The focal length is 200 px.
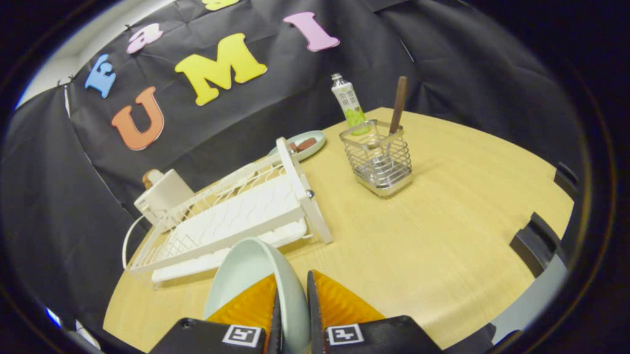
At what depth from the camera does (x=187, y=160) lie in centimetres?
78.1

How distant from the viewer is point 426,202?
255mm

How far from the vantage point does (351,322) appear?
0.232 ft

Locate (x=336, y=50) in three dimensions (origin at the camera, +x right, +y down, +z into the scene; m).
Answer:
(0.116, -0.673, 0.723)

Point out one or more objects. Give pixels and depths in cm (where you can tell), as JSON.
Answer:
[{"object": "green-and-white tube", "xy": [349, 104], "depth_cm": 51.9}, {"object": "wooden table", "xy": [439, 227], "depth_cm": 20.7}, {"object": "pale green plate", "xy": [256, 263]}, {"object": "brown handle", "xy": [399, 104], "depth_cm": 25.4}, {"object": "white wire dish rack", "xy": [235, 211]}, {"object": "wire basket", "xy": [379, 156]}]

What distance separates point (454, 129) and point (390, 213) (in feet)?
1.219

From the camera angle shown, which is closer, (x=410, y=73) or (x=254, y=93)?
(x=254, y=93)

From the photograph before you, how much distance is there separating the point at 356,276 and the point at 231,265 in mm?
149

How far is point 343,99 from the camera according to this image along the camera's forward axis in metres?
0.516

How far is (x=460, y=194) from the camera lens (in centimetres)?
23.4

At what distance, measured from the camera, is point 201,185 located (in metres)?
0.839

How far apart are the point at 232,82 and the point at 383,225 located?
829 mm

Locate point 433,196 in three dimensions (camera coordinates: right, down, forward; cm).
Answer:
(17.8, 2.9, 25.8)

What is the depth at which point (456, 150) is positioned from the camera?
1.090ft

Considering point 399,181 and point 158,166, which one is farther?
point 158,166

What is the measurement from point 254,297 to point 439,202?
265mm

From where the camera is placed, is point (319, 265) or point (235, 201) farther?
point (235, 201)

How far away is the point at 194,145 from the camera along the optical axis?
765 millimetres
